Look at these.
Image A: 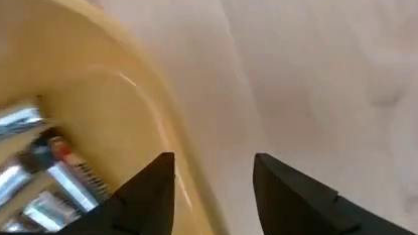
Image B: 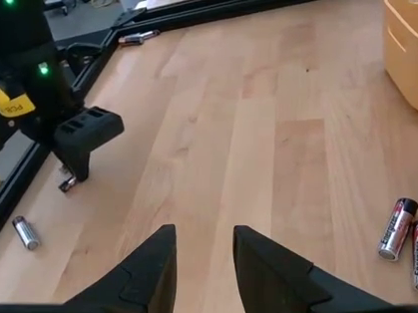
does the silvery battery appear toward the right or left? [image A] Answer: Left
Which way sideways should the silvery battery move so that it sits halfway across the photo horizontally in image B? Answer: Left
